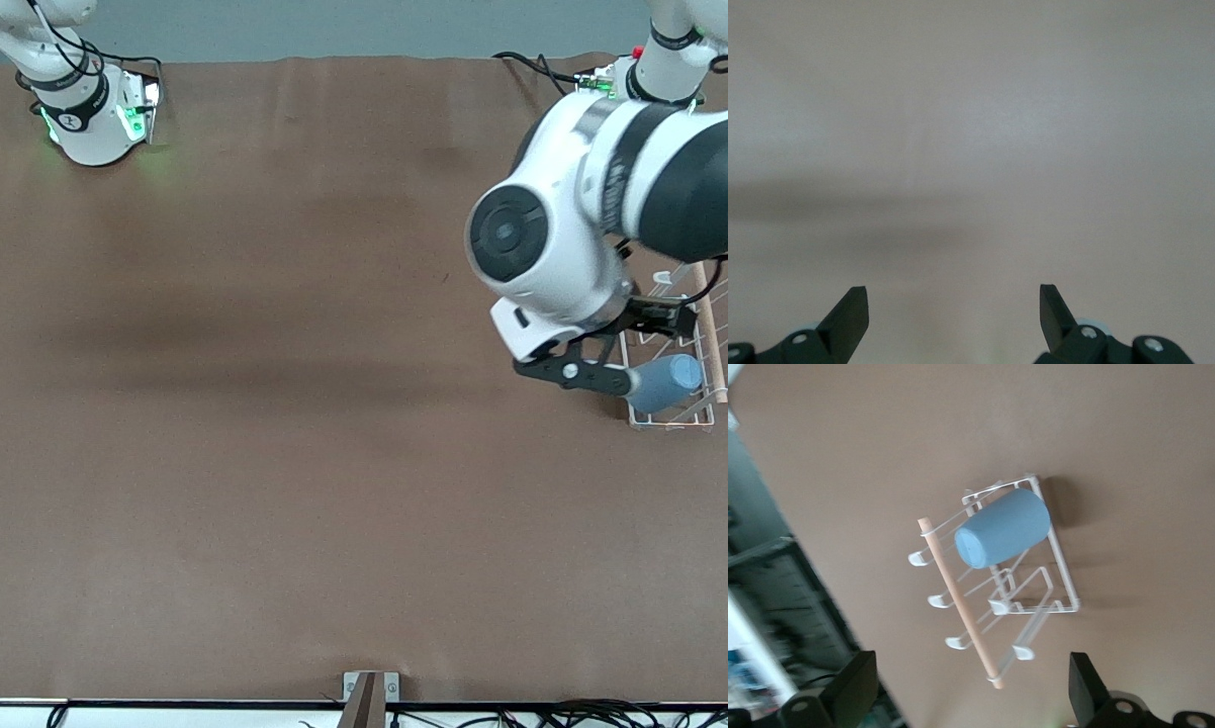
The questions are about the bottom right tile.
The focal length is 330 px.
How far must the end effector move forward until its tips are level with the cup holder near <999, 587>? I need it in cm. Format: JSON
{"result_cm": 41.9}
For alignment with the cup holder near <999, 587>, what lateral step should the arm take? I need it in cm. Format: JSON Positive means right.
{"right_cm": 2.1}
